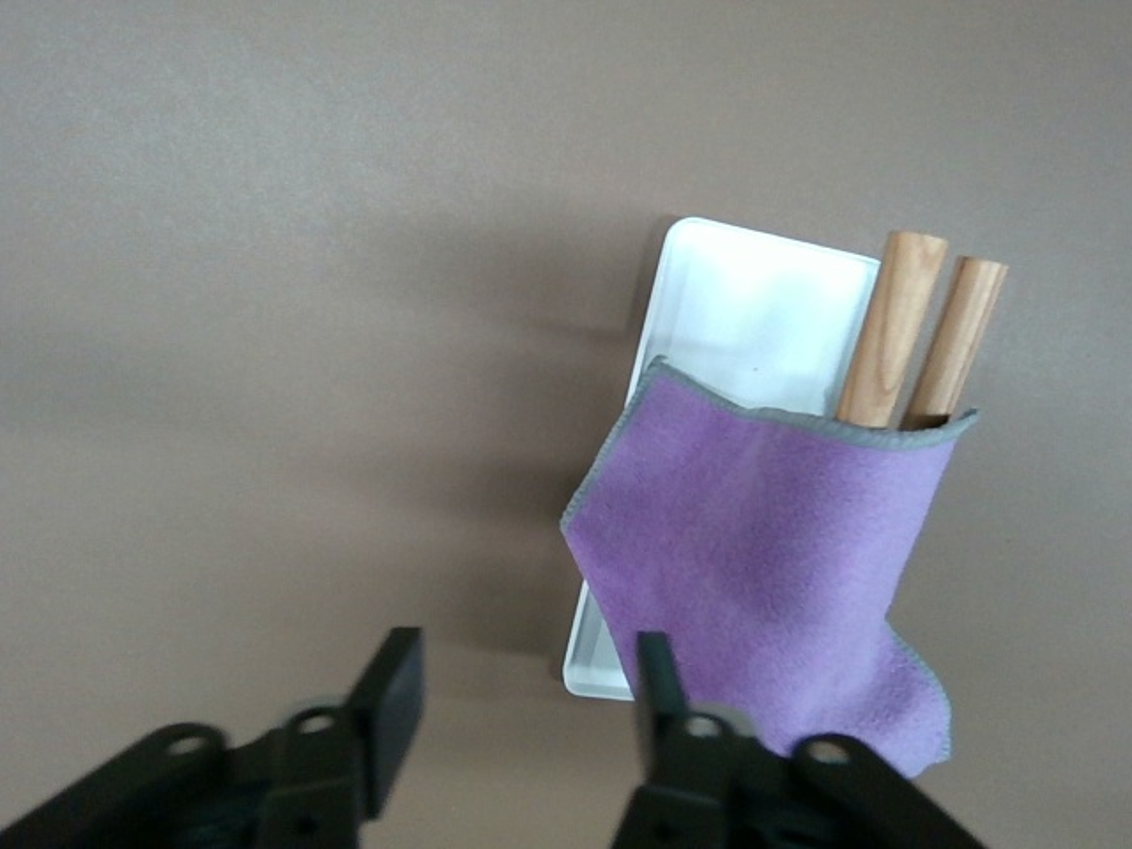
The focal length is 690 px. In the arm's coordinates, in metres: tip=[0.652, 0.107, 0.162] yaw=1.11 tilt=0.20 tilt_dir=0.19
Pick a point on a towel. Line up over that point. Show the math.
Towel: at (740, 531)
Where the gripper would land: (505, 477)
Gap right in the image ≈ 0.075 m
Gap up in the image ≈ 0.011 m (measured parallel to the ground, though from here the point appears below the landing spot)
Image right, in the arm's axes = (cos(yaw), sin(yaw)) = (cos(1.11), sin(1.11)) = (0.445, 0.896)
Image up, in the arm's axes = (-sin(yaw), cos(yaw)) = (-0.896, 0.445)
Move = gap right × image right + gap up × image up = 0.075 × (0.445, 0.896) + 0.011 × (-0.896, 0.445) = (0.024, 0.072) m
New position = tip + move = (0.652, 0.107) + (0.024, 0.072) = (0.676, 0.179) m
Length of the move = √(0.024² + 0.072²) = 0.076 m
Lined up already (within 0.02 m)? 0.076 ≥ 0.02, so no
